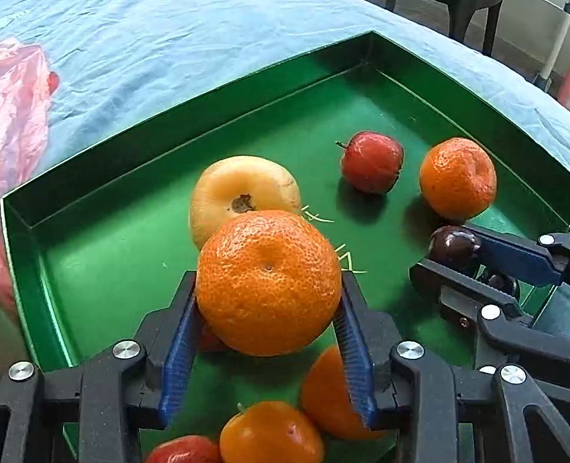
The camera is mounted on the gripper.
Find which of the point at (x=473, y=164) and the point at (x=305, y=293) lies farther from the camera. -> The point at (x=473, y=164)
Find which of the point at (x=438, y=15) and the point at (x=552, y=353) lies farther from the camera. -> The point at (x=438, y=15)
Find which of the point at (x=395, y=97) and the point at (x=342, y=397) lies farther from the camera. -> The point at (x=395, y=97)
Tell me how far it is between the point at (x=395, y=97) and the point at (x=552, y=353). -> Approximately 22.2 centimeters
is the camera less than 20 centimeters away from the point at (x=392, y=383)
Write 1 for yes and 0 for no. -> 1
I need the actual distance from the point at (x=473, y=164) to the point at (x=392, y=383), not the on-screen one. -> Approximately 13.8 centimeters
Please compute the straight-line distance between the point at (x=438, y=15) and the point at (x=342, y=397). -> Approximately 201.1 centimeters
